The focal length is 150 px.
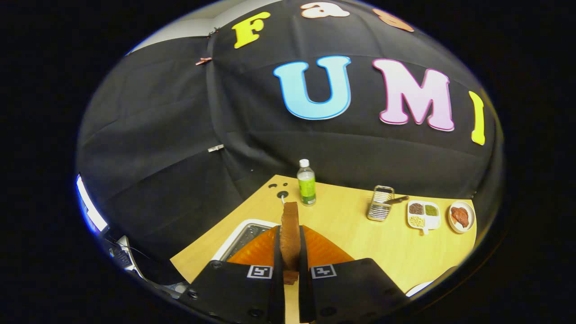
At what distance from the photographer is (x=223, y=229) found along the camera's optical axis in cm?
49.0

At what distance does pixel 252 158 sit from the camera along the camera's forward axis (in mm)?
889

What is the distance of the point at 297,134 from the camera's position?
68.8 centimetres

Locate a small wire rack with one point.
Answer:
(380,203)

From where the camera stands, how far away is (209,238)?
1.444ft

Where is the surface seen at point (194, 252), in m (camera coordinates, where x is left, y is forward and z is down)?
(0.360, 0.362, 0.355)

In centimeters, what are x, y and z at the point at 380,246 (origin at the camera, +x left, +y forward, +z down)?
(-26.7, 32.8, 27.6)

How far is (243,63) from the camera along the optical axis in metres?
0.567

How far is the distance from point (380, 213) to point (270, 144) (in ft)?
2.147

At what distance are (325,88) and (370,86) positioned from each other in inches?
7.29

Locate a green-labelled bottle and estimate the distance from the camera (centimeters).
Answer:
(306,182), 52.5 centimeters

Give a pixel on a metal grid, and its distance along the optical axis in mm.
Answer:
[245, 236], 297 mm

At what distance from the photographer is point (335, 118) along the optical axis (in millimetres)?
559

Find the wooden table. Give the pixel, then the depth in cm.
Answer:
(387,252), 30.0 cm

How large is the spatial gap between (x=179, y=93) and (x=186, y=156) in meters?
0.421

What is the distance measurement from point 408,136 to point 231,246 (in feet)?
2.335

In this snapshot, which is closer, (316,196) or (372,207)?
(372,207)

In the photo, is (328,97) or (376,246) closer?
(376,246)

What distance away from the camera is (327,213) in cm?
52.0

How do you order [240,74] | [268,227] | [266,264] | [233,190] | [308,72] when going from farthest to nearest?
1. [233,190]
2. [240,74]
3. [308,72]
4. [268,227]
5. [266,264]

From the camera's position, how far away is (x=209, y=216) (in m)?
0.802
